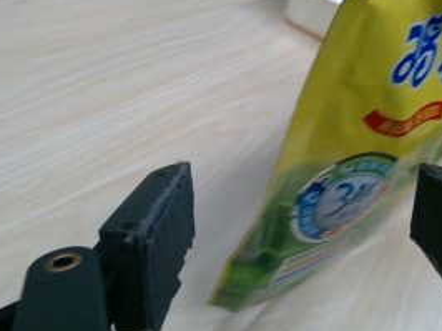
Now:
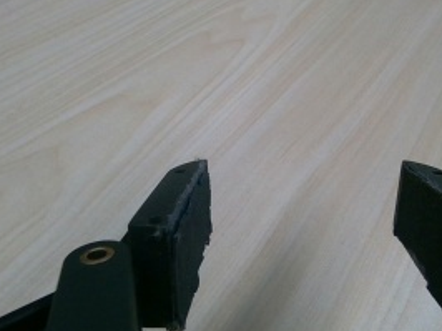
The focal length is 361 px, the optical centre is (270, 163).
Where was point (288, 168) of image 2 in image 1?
hidden
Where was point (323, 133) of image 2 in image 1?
hidden
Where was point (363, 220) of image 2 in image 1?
[344, 299]
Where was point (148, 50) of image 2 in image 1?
[164, 134]
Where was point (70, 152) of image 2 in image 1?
[90, 220]
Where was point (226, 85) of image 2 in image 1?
[230, 169]
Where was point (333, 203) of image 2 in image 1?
[318, 282]
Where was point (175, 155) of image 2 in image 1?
hidden
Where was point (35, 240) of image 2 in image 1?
hidden
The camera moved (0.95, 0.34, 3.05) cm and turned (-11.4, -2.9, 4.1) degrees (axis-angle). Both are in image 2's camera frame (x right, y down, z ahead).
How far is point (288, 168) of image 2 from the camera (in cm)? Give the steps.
Same point in image 1: hidden, so can't triangulate
Estimated depth ≈ 18.9 cm
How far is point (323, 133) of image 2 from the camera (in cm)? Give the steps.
Same point in image 1: hidden, so can't triangulate
Estimated depth ≈ 20.7 cm
